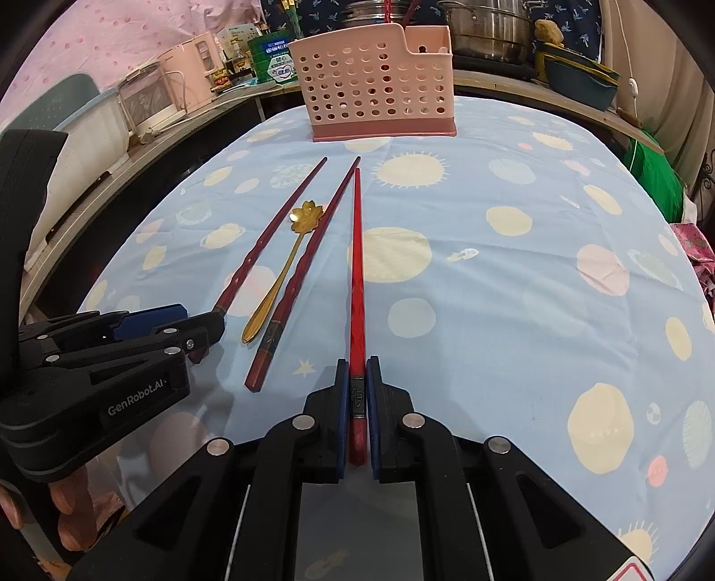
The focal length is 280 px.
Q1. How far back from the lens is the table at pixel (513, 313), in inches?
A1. Maybe 5.1in.

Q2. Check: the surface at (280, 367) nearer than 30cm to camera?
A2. Yes.

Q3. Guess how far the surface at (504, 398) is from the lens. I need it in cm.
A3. The surface at (504, 398) sits about 10.7cm away.

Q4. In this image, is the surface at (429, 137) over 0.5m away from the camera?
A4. No.

